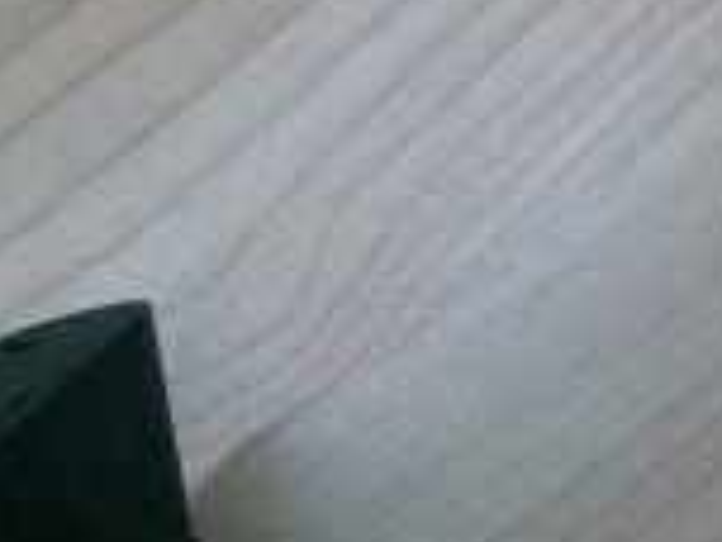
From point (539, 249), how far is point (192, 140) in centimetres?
4.0

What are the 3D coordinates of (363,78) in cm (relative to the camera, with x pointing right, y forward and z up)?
(0.1, 12.0, 2.1)

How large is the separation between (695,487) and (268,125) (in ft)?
0.198

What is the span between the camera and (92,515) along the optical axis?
0.075 meters

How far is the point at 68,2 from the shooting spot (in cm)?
13.3

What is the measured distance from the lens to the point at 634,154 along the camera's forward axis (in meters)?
0.109

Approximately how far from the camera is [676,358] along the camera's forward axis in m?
0.097

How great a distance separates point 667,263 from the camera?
0.102 metres

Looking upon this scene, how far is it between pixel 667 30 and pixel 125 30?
6.1 centimetres

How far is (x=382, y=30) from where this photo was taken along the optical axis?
0.403 feet

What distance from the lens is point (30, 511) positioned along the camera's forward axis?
0.225 ft

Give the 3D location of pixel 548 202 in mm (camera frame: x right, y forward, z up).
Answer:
(20, 108, 7)

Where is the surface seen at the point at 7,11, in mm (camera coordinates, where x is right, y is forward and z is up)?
(-38, 134, 29)

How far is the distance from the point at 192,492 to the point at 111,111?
45mm

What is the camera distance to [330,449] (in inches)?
3.95

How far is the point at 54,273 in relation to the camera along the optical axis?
0.380 ft

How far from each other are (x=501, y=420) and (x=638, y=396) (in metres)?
0.013
